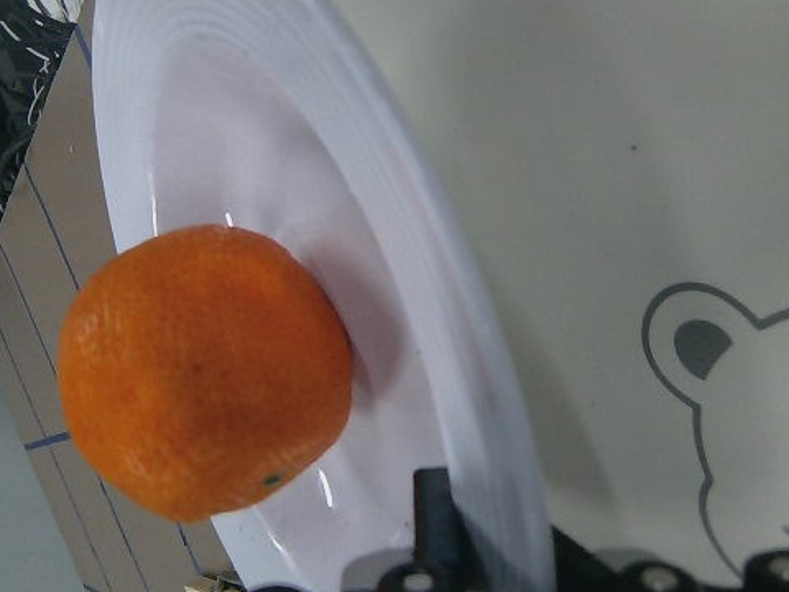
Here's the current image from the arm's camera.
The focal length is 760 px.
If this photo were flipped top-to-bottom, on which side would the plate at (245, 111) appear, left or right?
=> left
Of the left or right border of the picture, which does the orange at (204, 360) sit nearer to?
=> left
